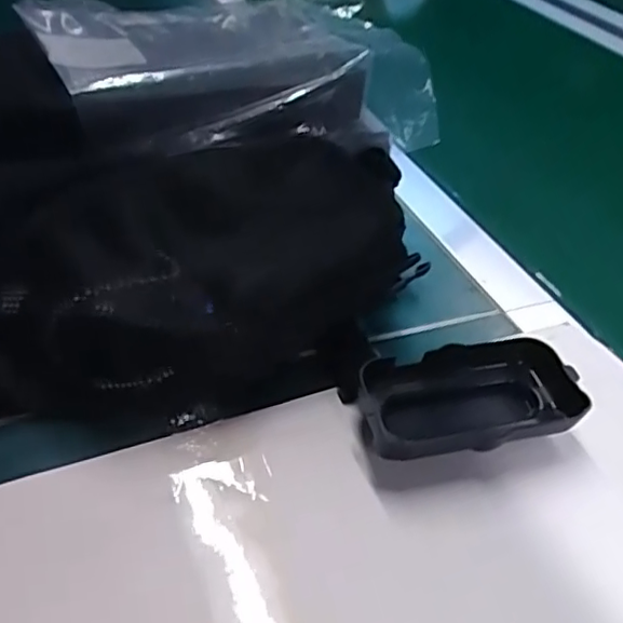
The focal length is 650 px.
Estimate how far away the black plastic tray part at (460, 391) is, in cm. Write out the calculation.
Edges: (360, 411), (580, 387)
True span ~ 11.1 cm
Span in pixels = sqrt((580 - 360)**2 + (411 - 387)**2) = 221 px
Distance from the camera = focal length * true span / span in pixels = 650 * 11.1 / 221 = 32.6 cm
